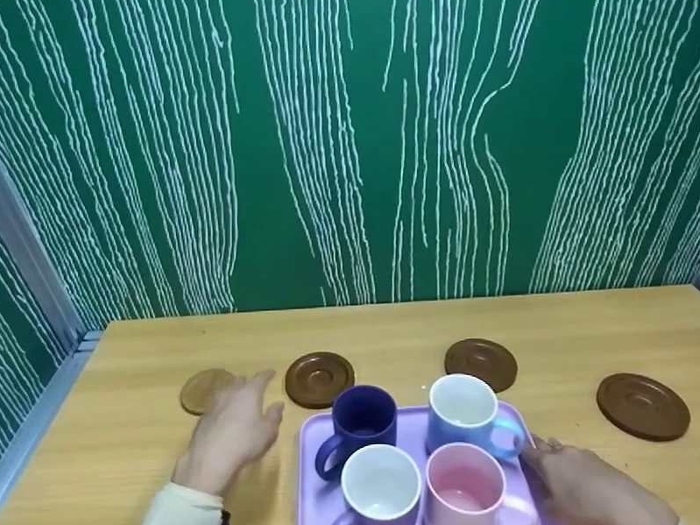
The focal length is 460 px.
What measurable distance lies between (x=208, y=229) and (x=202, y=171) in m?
0.105

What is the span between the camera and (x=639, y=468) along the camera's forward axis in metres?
0.579

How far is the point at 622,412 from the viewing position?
2.107 ft

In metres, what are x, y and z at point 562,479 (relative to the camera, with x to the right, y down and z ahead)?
(0.223, 0.228, 0.485)

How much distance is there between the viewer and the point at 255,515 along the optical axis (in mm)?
542

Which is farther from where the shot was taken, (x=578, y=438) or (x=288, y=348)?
(x=288, y=348)

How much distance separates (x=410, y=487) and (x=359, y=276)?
442 millimetres

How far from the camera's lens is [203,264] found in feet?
2.680

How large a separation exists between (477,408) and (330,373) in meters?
0.247

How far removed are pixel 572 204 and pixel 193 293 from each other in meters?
0.685

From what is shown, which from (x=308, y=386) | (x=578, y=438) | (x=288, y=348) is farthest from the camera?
(x=288, y=348)

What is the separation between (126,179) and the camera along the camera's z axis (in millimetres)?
721

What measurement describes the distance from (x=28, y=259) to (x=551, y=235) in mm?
902

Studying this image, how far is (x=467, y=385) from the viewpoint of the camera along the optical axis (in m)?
0.569

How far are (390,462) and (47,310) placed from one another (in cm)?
68.6

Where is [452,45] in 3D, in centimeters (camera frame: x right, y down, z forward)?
(13.6, -28.8, 64.0)

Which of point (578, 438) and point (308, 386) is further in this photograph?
point (308, 386)

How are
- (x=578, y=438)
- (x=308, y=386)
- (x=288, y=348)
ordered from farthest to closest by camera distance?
(x=288, y=348), (x=308, y=386), (x=578, y=438)

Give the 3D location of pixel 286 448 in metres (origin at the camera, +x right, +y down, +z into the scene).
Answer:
(-0.087, 0.254, 0.619)

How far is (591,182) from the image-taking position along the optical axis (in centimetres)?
77.2

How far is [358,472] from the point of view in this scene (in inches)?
18.46

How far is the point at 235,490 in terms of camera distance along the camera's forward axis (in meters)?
0.571
